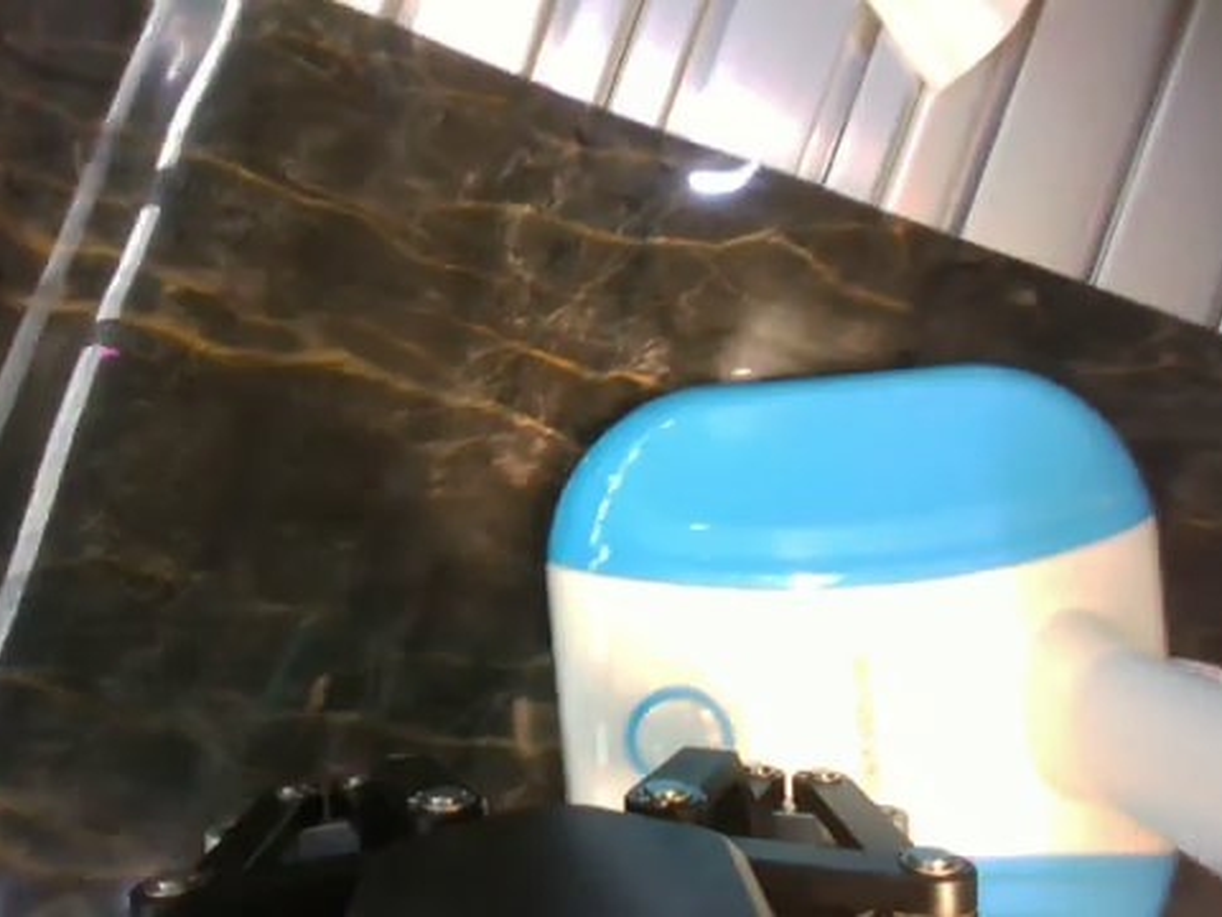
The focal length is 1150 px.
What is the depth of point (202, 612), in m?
0.309
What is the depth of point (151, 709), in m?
0.309
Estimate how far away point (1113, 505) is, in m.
0.295
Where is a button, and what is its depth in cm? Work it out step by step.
Position in the image: (678, 722)
Opposite edges: (628, 739), (723, 711)
Apparent size = √((723 - 628)² + (739 - 711)²) = 99 px
Actual size ≈ 2.5 cm
Depth = focal length · actual size / apparent size = 1150 · 2.5 / 99 = 29.0 cm
